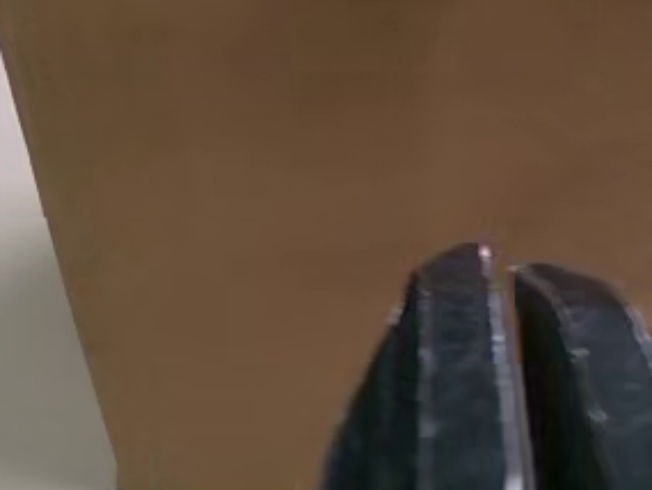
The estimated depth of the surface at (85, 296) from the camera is 16.3 cm.
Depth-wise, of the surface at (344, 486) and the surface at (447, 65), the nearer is the surface at (344, 486).
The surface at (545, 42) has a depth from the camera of 12.4 cm.
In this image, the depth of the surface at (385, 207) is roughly 14.5 cm.
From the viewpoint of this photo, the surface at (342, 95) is 13.1 cm away.
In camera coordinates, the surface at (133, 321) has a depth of 16.8 cm.
